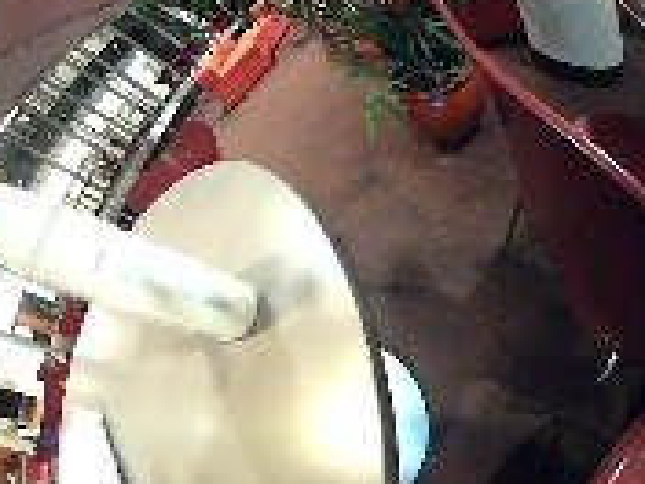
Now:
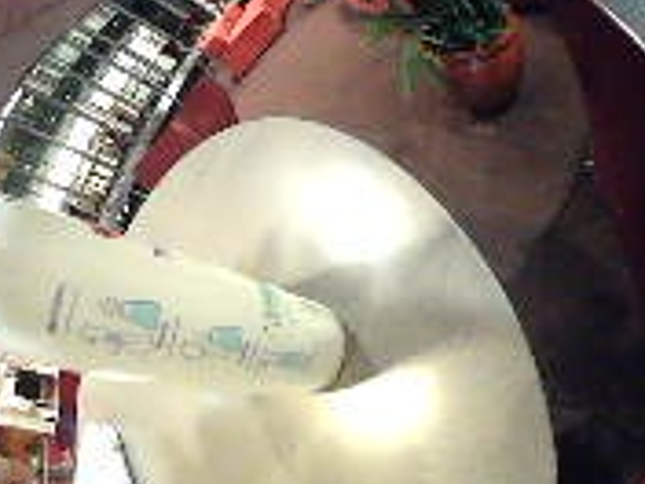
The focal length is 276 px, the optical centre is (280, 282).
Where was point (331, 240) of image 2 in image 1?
[257, 245]
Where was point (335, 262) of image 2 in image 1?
[258, 259]
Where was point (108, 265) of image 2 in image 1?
[125, 244]
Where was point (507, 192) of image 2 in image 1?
[465, 218]
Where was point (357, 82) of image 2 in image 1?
[335, 118]
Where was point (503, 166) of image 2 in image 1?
[463, 194]
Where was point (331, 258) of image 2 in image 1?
[256, 256]
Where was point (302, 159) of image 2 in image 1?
[248, 193]
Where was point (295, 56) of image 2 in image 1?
[281, 91]
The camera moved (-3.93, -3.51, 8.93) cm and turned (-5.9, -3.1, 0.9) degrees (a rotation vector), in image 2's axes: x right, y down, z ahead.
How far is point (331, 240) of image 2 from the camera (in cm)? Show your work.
Same point in image 1: (257, 245)
Lens distortion: small
With the camera's turn undone = (257, 245) rotated by (5.9, 3.1, -0.9) degrees = (271, 216)
Shift in x = 271 - 331 = -60 px
Pixels from centre = 271 - 280 = -9 px
Depth = (focal length * move right - pixels from centre * move ahead) / shift = (276 * (-3.93) - (-9) * 8.93) / (-60) = (-1084.68 - (-80.37)) / (-60) = -1004.31 / (-60) = 16.7 cm
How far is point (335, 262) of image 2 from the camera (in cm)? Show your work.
Same point in image 1: (258, 259)
Lens distortion: small
With the camera's turn undone = (258, 259) rotated by (5.9, 3.1, -0.9) degrees = (272, 230)
Shift in x = 272 - 335 = -63 px
Pixels from centre = 272 - 280 = -8 px
Depth = (focal length * move right - pixels from centre * move ahead) / shift = (276 * (-3.93) - (-8) * 8.93) / (-63) = (-1084.68 - (-71.44)) / (-63) = -1013.24 / (-63) = 16.1 cm
